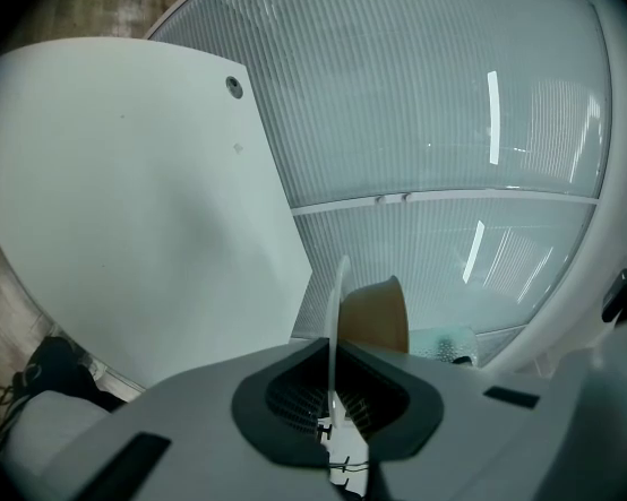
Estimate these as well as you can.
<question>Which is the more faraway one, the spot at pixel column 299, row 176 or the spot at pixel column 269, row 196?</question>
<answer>the spot at pixel column 299, row 176</answer>
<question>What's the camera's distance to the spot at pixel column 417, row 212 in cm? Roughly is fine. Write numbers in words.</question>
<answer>fifty-eight centimetres</answer>
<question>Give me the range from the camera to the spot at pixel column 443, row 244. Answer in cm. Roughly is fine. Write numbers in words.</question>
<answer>sixty-two centimetres</answer>
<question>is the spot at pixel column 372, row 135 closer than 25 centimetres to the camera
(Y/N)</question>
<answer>N</answer>
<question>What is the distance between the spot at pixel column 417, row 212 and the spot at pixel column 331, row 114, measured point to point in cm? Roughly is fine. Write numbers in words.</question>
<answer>forty-six centimetres</answer>
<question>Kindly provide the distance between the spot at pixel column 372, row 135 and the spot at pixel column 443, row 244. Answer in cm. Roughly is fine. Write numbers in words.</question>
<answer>fifty-three centimetres</answer>
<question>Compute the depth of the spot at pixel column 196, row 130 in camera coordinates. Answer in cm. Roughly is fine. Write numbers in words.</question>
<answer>twenty-six centimetres</answer>
